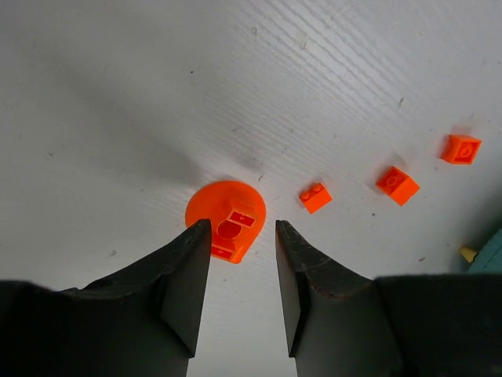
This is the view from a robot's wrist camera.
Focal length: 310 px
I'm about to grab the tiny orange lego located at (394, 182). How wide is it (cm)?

2.0 centimetres

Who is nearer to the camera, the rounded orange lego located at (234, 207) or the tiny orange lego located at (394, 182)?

the rounded orange lego

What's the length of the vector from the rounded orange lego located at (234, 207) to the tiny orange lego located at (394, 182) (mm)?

98 millimetres

